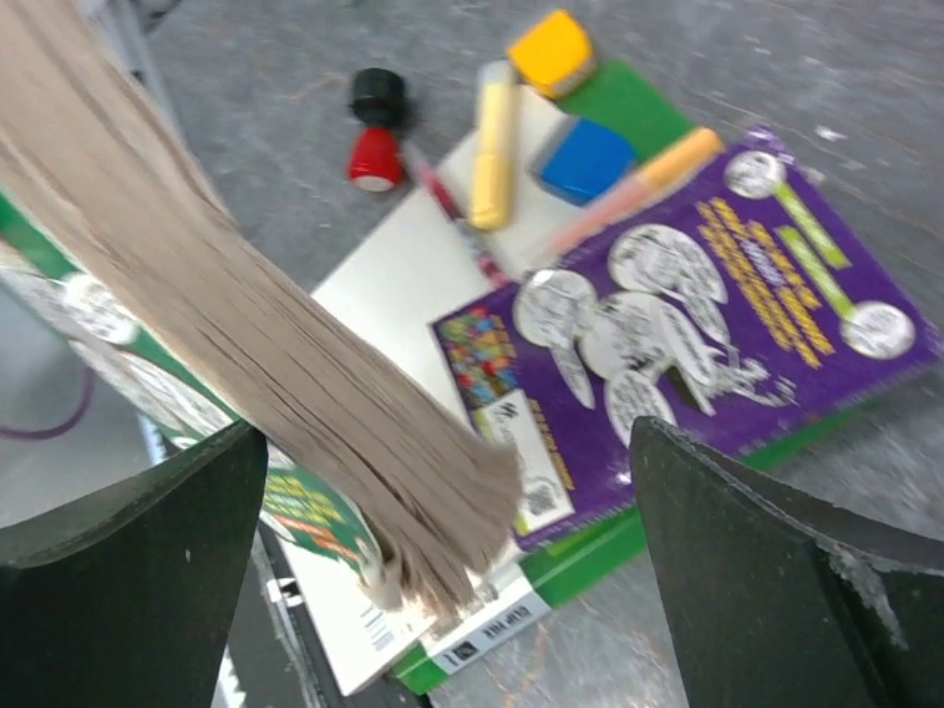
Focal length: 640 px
Sideways bump of the purple book with the gripper: leading edge is right or left, camera view? Right
Of the left or right border of the picture, which does the purple book sit away from? Left
